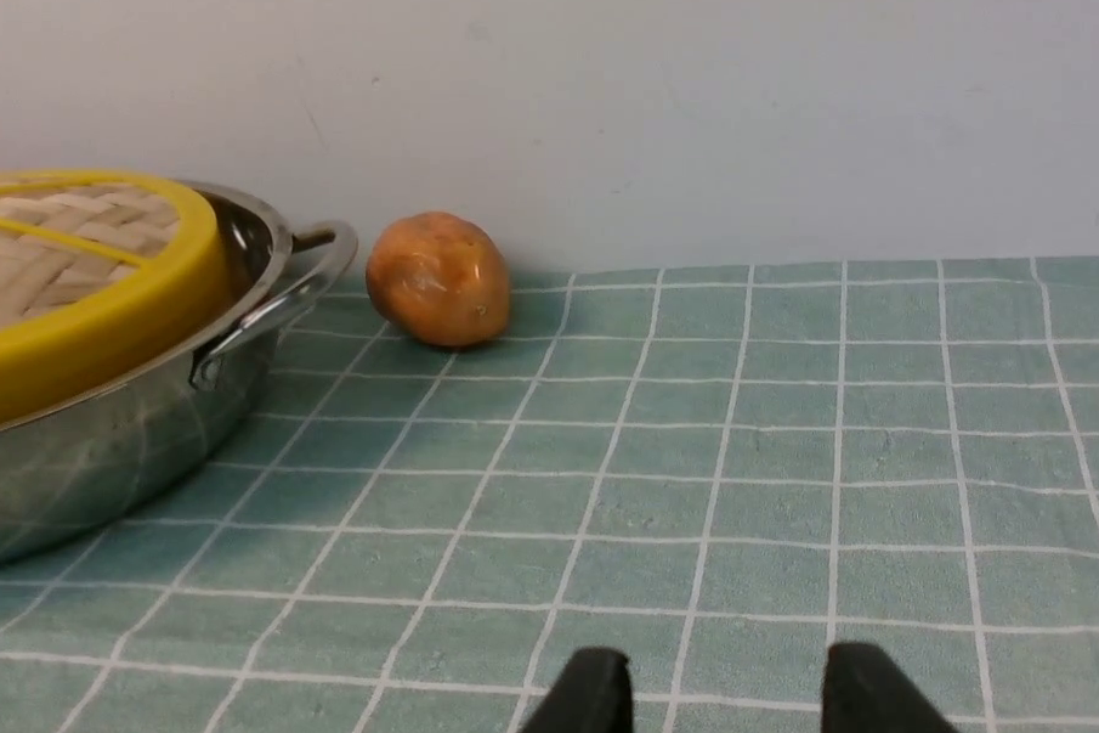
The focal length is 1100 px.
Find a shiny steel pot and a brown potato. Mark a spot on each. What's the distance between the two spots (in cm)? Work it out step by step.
Shiny steel pot: at (69, 469), depth ≈ 36.6 cm
Brown potato: at (437, 277), depth ≈ 50.4 cm
Offset across the image ≈ 12.3 cm
Depth offset = 50.4 - 36.6 = 13.8 cm
Distance = √(offset across the image² + depth offset²) = √(12.3² + 13.8²) = 18.5 cm
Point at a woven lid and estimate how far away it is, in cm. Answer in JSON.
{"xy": [20, 275], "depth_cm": 40.1}
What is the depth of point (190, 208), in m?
0.447
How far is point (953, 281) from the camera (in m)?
0.537
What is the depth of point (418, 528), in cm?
39.5
